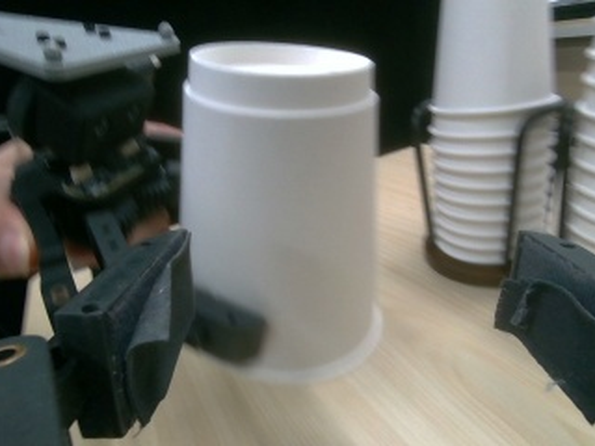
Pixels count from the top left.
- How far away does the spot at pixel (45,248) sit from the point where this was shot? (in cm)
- About 14.4 centimetres.
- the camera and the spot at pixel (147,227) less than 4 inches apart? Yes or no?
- No.
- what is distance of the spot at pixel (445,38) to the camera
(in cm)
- About 27.1 centimetres.
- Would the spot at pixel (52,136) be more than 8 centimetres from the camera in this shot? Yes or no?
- Yes.
